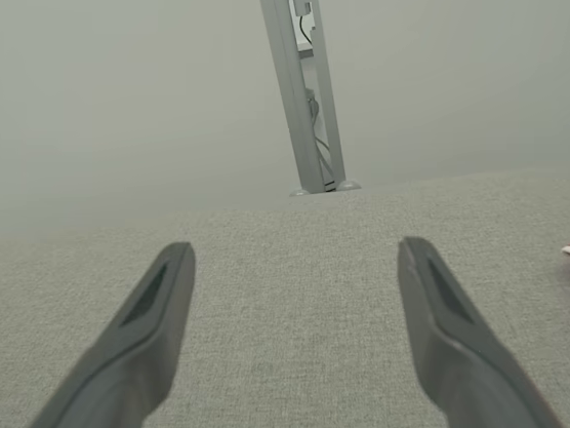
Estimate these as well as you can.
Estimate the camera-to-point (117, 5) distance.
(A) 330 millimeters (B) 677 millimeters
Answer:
B
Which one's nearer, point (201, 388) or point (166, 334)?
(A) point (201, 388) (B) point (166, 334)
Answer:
B
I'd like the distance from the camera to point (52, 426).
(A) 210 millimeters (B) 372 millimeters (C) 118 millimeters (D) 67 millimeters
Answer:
D
